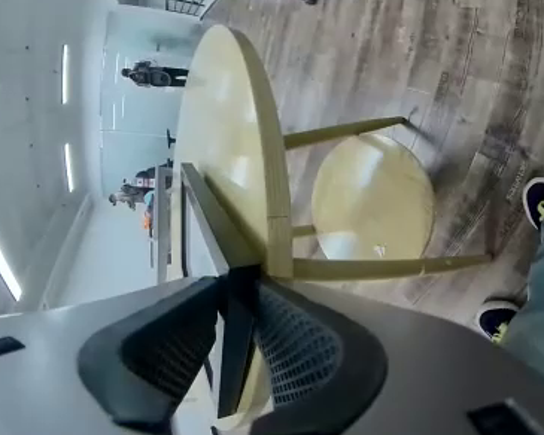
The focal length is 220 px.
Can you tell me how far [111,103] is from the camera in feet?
13.832

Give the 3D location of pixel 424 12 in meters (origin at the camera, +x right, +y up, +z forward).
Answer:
(0.565, 0.654, 0.512)

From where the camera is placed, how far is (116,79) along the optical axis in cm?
393.5

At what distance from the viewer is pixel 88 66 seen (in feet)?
11.281

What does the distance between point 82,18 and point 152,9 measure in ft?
5.638

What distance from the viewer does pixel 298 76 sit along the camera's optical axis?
117.7 centimetres

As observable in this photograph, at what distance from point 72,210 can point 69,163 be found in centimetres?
132.8

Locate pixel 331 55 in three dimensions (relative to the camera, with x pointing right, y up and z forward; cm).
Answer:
(32.6, 78.0, 93.2)

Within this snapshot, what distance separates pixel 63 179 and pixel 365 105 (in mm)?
7396

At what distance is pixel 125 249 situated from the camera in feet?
16.098

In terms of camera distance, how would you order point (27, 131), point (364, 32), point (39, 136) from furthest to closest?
point (39, 136)
point (27, 131)
point (364, 32)

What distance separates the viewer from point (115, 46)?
3.448m

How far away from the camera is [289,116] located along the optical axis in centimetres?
130.4

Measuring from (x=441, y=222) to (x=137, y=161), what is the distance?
654.3cm

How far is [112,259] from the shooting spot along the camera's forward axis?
455.3cm

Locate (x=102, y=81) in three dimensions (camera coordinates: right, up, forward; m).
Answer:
(-4.072, 3.137, 3.796)

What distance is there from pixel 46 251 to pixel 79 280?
96.2 centimetres

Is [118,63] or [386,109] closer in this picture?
[386,109]

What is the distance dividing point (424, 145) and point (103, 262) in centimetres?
584.7

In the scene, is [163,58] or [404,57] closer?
[404,57]

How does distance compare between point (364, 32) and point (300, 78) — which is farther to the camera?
point (300, 78)

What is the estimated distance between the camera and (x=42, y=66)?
8.363ft

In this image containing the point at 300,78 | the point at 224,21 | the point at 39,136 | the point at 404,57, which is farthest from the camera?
the point at 39,136
